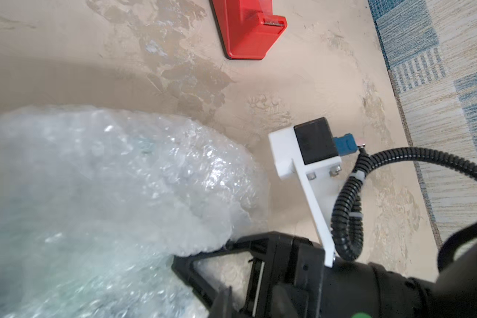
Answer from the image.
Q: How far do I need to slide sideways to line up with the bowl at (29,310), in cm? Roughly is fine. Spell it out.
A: Twelve centimetres left.
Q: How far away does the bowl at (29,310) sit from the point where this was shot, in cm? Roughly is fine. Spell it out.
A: Thirteen centimetres.
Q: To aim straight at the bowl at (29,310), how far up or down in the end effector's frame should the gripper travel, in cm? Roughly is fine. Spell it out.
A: Four centimetres down.
